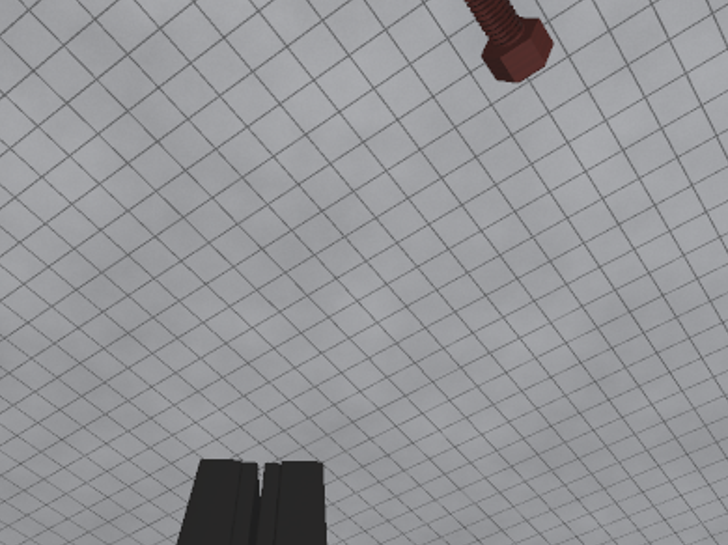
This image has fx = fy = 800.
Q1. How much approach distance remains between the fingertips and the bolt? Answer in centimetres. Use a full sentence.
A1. The remaining forward travel before the fingers are even with the bolt is 17.8 centimetres.

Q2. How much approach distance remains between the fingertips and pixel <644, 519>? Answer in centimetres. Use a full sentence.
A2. The remaining forward travel before the fingers are even with pixel <644, 519> is 20.6 centimetres.

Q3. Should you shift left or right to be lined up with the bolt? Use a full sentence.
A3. To bring the tool in line with the bolt, nudge it right.

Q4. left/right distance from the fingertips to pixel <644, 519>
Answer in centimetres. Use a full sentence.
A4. Taken left-right from the claw, pixel <644, 519> is located 17.6 centimetres to the right.

